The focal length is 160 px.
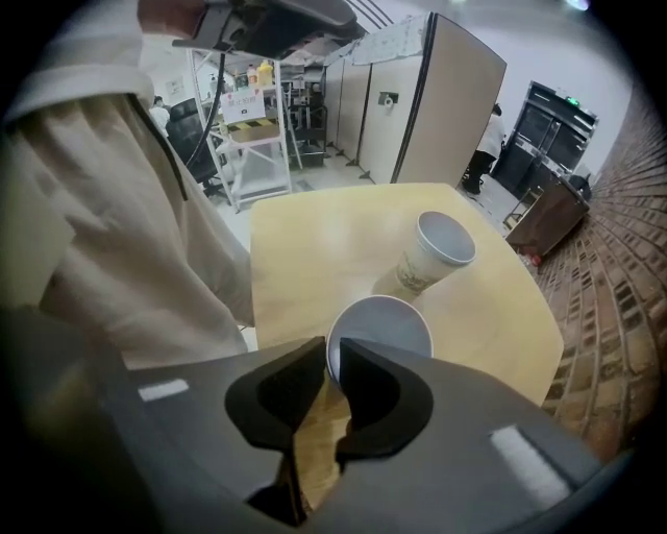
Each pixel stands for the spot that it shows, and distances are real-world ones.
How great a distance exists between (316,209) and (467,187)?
3.315 meters

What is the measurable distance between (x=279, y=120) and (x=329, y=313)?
1430mm

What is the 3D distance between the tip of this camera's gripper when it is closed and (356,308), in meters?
0.031

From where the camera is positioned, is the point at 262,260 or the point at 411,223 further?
the point at 411,223

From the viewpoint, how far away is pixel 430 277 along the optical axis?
165 millimetres

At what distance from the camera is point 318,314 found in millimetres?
185

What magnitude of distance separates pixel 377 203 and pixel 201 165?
186.3 centimetres

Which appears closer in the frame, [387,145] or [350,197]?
[350,197]

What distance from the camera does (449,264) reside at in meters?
0.134

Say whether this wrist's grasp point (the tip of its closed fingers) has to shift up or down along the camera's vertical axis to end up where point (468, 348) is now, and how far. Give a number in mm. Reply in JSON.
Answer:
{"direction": "down", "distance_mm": 70}

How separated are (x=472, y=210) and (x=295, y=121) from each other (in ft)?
9.132

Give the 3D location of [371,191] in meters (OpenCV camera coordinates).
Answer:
(0.093, -0.163, 0.354)

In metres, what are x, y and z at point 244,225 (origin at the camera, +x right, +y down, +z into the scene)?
(-0.815, -0.310, 1.323)

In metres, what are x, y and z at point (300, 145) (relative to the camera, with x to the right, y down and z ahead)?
(-0.469, -1.660, 1.978)

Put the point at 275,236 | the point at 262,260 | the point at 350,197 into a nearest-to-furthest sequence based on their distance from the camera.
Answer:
the point at 262,260 < the point at 275,236 < the point at 350,197

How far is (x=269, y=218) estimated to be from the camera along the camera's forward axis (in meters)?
0.279

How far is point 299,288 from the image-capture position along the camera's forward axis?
203 mm

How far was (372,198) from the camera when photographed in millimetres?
334

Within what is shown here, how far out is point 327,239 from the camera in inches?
10.07

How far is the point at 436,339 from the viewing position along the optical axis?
170 mm

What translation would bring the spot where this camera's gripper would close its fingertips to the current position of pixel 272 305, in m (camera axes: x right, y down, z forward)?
(-0.069, 0.005, 0.081)

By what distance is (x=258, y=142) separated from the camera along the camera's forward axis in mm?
1065

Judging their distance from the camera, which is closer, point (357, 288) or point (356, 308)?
point (356, 308)

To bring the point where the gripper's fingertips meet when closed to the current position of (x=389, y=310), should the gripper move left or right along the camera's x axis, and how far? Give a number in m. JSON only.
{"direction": "right", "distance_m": 0.051}

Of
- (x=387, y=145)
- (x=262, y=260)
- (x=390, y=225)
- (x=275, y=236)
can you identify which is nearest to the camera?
(x=262, y=260)

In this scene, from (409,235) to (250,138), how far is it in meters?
1.483

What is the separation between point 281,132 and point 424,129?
1225 mm
